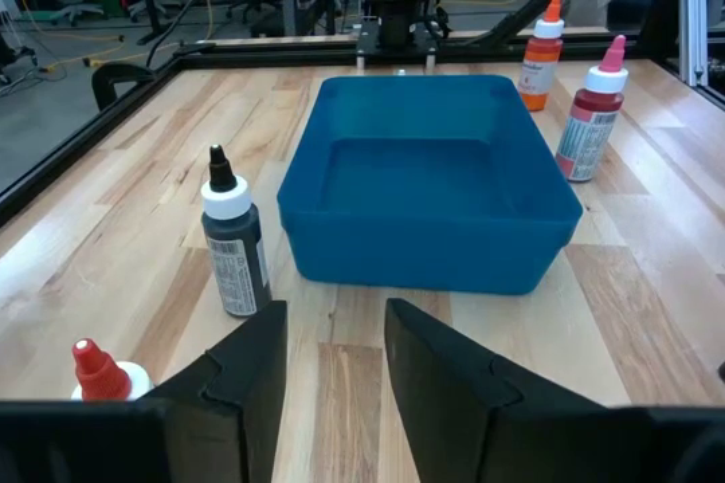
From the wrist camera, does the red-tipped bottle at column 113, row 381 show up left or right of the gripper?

left

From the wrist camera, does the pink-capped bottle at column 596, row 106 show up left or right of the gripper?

right

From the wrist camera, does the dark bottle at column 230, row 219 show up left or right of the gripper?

left

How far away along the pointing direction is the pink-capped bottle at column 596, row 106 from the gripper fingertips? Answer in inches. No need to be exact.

11 inches

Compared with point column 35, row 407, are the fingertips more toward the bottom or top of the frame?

top

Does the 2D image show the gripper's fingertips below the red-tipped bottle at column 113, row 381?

no

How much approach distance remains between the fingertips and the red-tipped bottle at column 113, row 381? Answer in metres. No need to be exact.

0.02 metres

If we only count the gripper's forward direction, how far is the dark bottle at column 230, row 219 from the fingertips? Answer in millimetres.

145 millimetres

